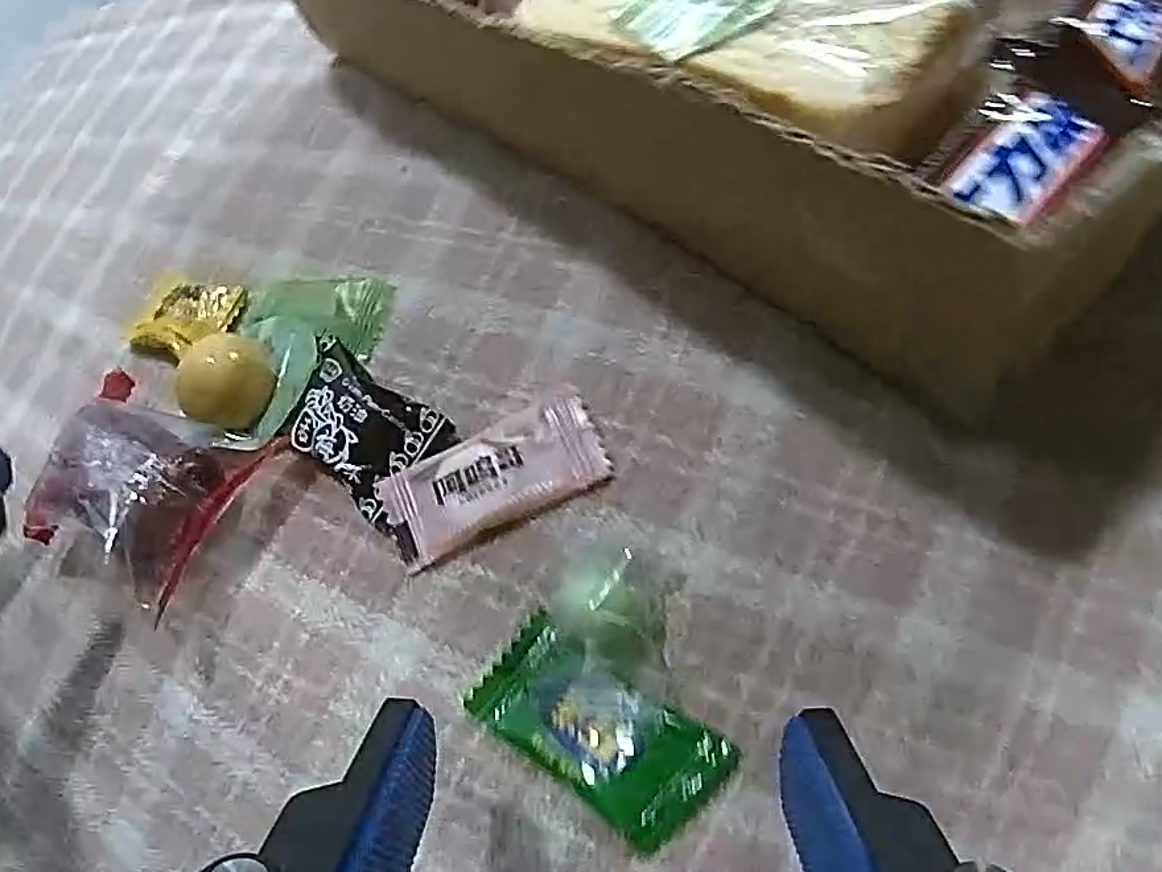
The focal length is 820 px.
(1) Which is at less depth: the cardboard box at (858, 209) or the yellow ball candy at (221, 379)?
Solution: the cardboard box
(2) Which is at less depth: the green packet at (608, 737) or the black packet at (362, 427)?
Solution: the green packet
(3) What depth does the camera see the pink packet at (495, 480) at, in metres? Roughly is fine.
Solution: around 0.17 m
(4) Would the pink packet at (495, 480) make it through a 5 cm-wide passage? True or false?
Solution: true
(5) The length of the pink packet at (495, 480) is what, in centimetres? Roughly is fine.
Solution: around 5 cm
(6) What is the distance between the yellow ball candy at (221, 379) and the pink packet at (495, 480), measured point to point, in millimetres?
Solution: around 79 mm
